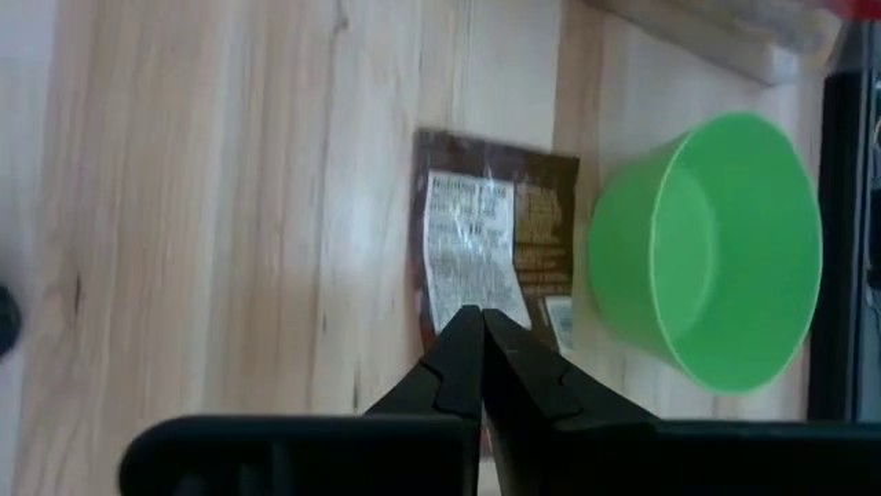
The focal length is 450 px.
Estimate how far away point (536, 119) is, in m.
0.20
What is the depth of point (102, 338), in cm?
12.9
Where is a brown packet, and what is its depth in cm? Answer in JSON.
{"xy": [493, 190], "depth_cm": 18.5}
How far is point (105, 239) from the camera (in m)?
0.13
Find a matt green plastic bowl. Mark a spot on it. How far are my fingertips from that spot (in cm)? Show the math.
Where the fingertips would meet: at (484, 326), depth: about 10.9 cm
Matt green plastic bowl: at (705, 247), depth: about 24.1 cm
Ahead = object depth - fingertip depth = 24.1 - 10.9 = 13.2 cm
Right of the fingertips: about 13.3 cm
Down from the fingertips: about -2.0 cm
Total distance = sqrt(ahead^2 + right^2 + down^2) = sqrt(13.2^2 + 13.3^2 + (-2.0)^2) = 18.8 cm
